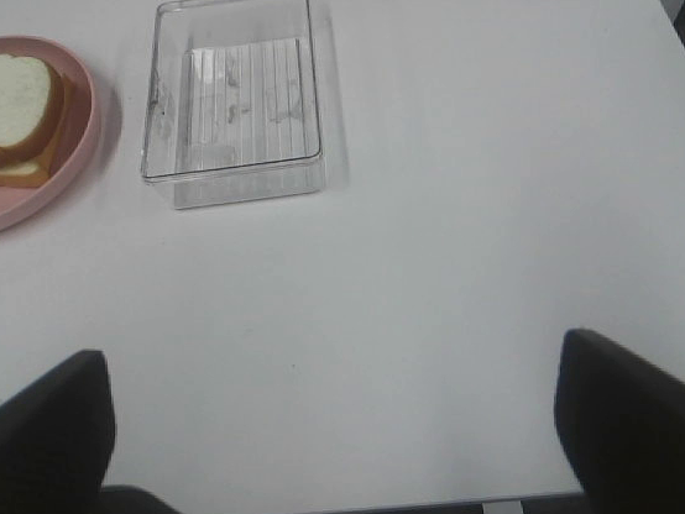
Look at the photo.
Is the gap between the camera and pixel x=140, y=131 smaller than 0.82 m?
Yes.
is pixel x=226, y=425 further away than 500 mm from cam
No.
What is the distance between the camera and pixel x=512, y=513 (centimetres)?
Around 36.5 cm.
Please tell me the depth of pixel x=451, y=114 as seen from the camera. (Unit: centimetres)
Around 49.6 cm.
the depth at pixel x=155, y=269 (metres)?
Around 0.453 m.
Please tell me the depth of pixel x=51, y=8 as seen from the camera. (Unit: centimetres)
Around 59.4 cm.
